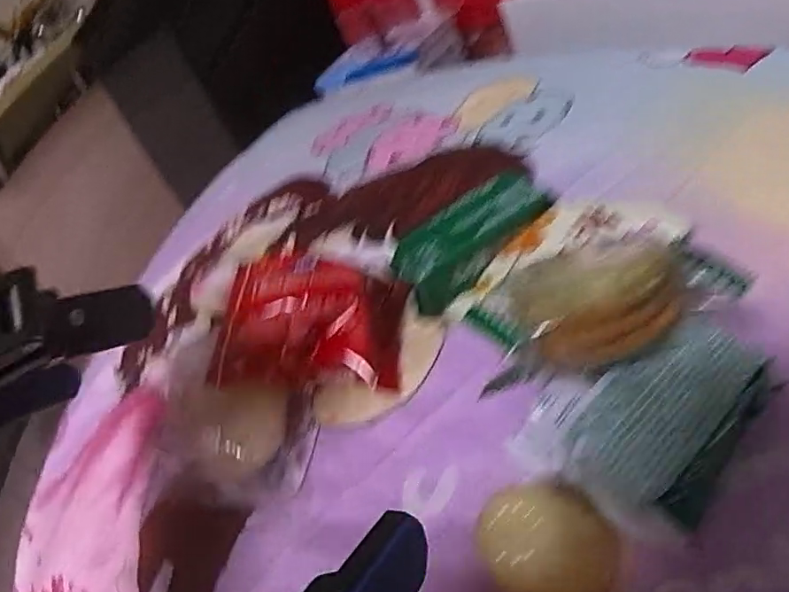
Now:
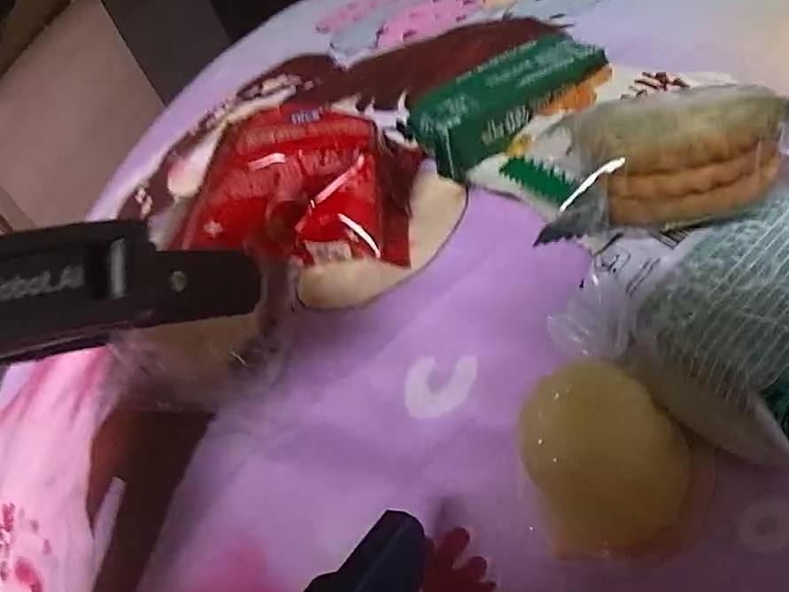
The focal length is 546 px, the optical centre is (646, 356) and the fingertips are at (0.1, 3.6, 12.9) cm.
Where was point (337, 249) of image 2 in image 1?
[342, 378]
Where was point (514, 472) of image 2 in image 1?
[487, 559]
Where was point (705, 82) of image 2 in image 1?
[630, 221]
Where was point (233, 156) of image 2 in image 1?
[250, 298]
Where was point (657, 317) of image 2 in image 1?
[579, 443]
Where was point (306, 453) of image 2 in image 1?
[329, 544]
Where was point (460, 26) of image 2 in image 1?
[437, 152]
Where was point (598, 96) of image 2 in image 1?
[544, 238]
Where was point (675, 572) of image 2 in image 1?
out of view
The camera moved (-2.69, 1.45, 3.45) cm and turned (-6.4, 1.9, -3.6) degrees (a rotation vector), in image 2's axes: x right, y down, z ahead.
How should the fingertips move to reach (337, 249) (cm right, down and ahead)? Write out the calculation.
Match in image 1: (342, 378)
Lens distortion: too large to triangulate
Estimated depth ≈ 16.0 cm
Right of the camera ≈ -10.4 cm
Down from the camera ≈ -3.6 cm
From the fingertips = (right, down, depth) - fingertips = (-10.4, -3.6, 16.0) - (0.1, 3.6, 12.9) = (-10.5, -7.2, 3.1) cm
Between the fingers? no
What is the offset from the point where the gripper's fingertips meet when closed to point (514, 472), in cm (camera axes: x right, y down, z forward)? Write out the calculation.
Match in image 1: (487, 559)
Lens distortion: too large to triangulate
Estimated depth ≈ 12.6 cm
Right of the camera = (x - centre x) · depth / focal length = (514 - 646) · 12.6 / 546 = -3.0 cm
Down from the camera = (y - centre y) · depth / focal length = (472 - 356) · 12.6 / 546 = 2.7 cm
From the fingertips = (right, down, depth) - fingertips = (-3.0, 2.7, 12.6) - (0.1, 3.6, 12.9) = (-3.1, -0.9, -0.3) cm
Between the fingers? maybe
